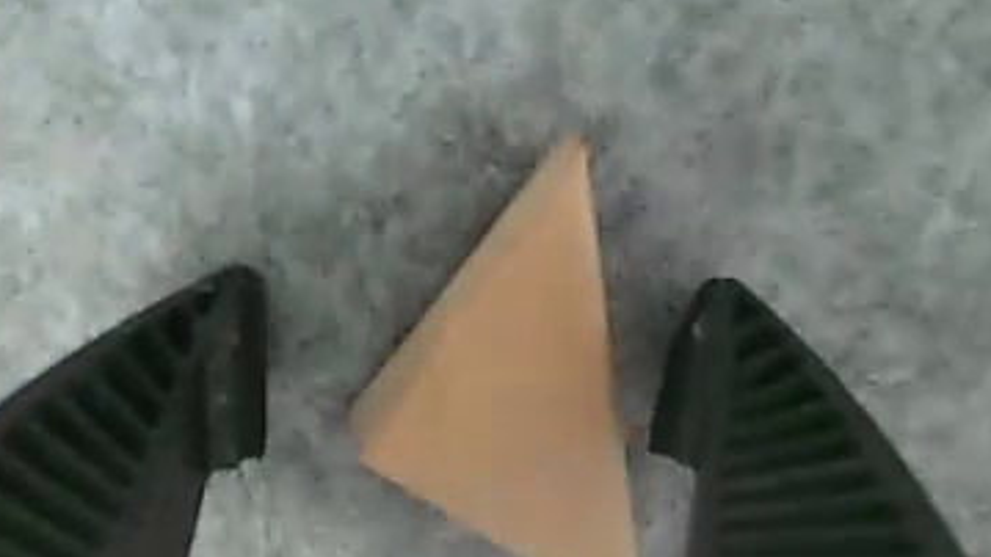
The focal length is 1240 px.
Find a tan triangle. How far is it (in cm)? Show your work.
Location: (514, 392)
Edges: (352, 413), (615, 380)
Size in pixels = sqrt((615 - 352)^2 + (413 - 380)^2) = 265 px
Physical size: about 2.5 cm
Depth = focal length * physical size / size in pixels = 1240 * 2.5 / 265 = 11.7 cm
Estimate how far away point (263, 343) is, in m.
0.116
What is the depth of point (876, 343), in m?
0.121
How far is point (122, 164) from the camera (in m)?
0.111
